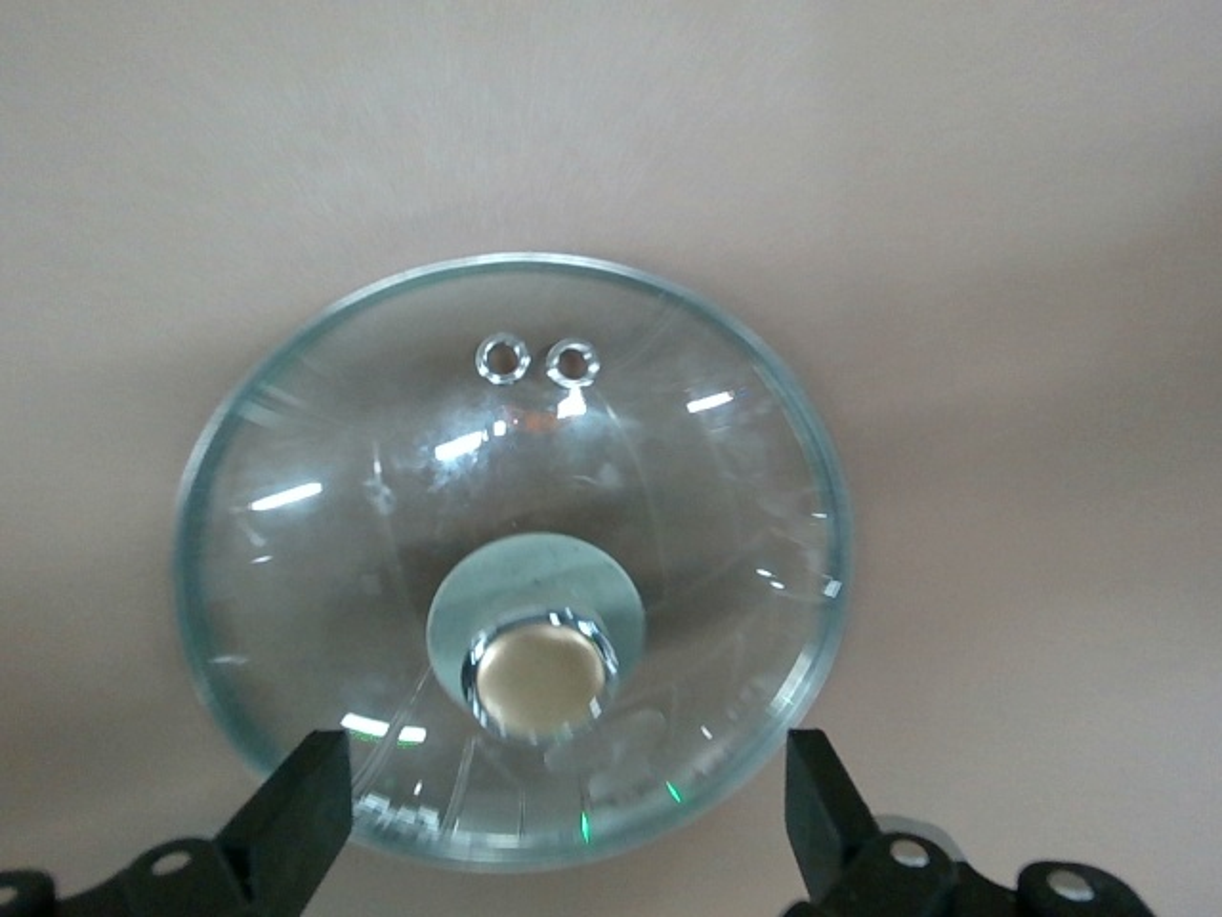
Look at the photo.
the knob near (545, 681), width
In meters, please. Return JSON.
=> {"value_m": 0.045}
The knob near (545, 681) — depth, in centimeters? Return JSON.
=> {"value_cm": 21.5}
